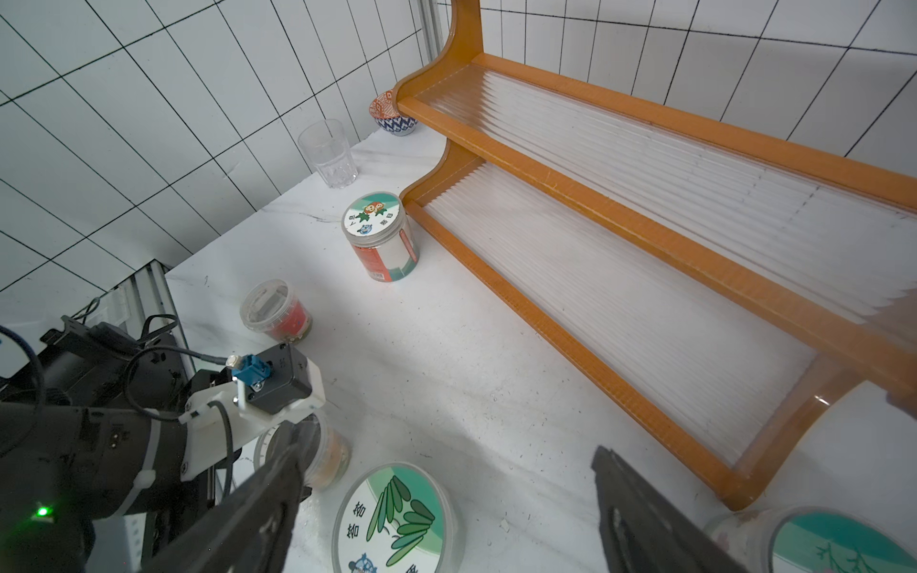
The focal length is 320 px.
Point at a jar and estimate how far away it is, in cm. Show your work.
Position in the image: (374, 221)
Edge pixels: (356, 253), (407, 221)
Span in pixels = sqrt((407 - 356)**2 + (253 - 221)**2) = 60 px
Physical span ~ 7.7 cm
Distance = focal length * physical span / span in pixels = 320 * 7.7 / 60 = 41.1 cm
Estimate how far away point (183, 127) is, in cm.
54.6
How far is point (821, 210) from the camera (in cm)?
22.6
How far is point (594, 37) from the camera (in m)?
0.511
